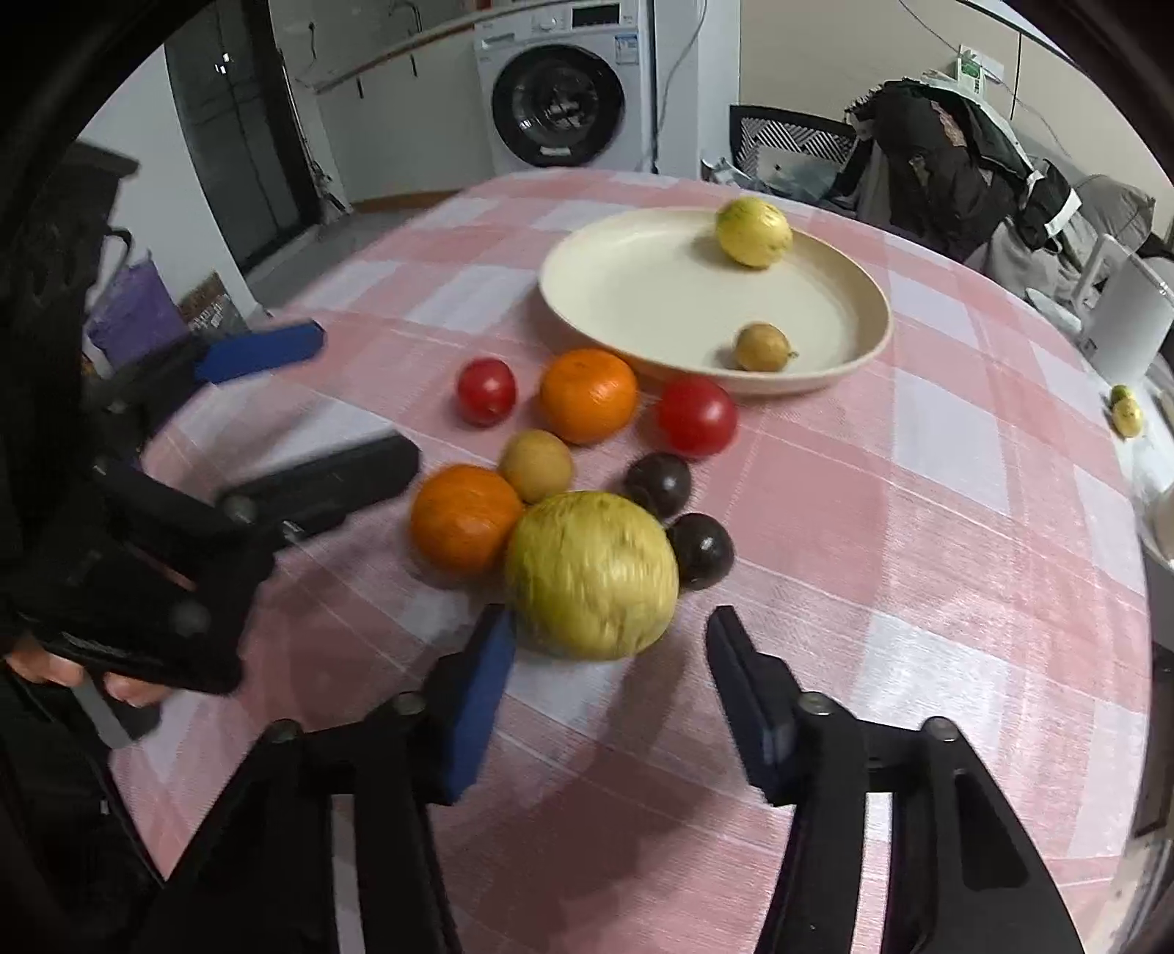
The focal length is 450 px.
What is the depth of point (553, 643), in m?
0.110
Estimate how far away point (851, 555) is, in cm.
14.9
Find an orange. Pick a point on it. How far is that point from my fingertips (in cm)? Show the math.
Where the fingertips would meet: at (610, 631), depth ≈ 12.9 cm
Orange: at (588, 395), depth ≈ 16.3 cm
Forward = object depth - fingertip depth = 16.3 - 12.9 = 3.4 cm
Right of the fingertips ≈ -0.8 cm
Down from the fingertips ≈ -7.8 cm
Total distance = √(forward² + right² + down²) = √(3.4² + (-0.8)² + (-7.8)²) = 8.5 cm
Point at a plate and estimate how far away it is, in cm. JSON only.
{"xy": [646, 282], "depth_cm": 25.1}
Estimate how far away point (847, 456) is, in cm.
17.3
